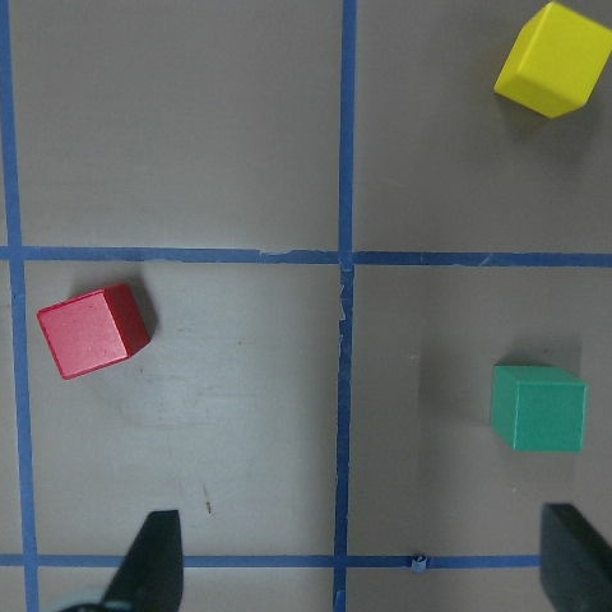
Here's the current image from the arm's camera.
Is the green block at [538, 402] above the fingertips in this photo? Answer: yes
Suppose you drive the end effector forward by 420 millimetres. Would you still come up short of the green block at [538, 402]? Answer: no
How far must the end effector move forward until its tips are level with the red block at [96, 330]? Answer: 0.224 metres
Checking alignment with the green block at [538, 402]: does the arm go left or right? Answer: right
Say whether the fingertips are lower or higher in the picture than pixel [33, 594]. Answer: higher
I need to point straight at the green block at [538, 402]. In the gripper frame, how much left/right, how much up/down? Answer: right by 0.139 metres, down by 0.033 metres
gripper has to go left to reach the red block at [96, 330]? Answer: yes
